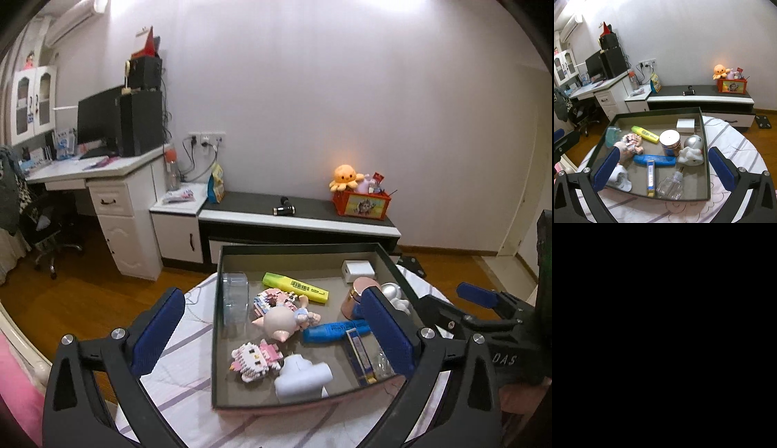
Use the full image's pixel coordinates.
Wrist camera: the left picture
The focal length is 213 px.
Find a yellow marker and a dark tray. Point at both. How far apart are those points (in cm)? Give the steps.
Yellow marker: at (295, 285), depth ≈ 30.6 cm
Dark tray: at (216, 345), depth ≈ 18.8 cm
Gap in the image plane ≈ 9.9 cm
Depth gap = 30.6 - 18.8 = 11.8 cm
Distance = √(gap in the image plane² + depth gap²) = √(9.9² + 11.8²) = 15.4 cm
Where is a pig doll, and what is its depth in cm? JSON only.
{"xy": [286, 319], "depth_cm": 21.9}
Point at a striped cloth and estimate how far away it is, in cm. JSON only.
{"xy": [186, 386], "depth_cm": 17.4}
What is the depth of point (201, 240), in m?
1.161
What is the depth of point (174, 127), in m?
1.160
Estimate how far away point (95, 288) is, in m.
0.981
